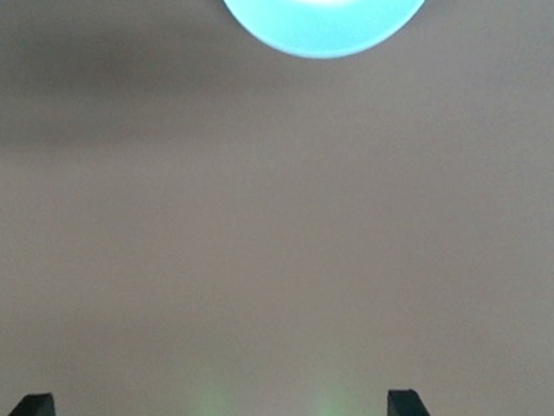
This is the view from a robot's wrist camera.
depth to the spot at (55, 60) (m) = 0.355
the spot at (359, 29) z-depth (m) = 0.316
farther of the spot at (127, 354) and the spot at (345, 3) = spot at (127, 354)
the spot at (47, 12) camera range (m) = 0.335
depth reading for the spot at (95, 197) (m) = 0.424
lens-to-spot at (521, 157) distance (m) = 0.407
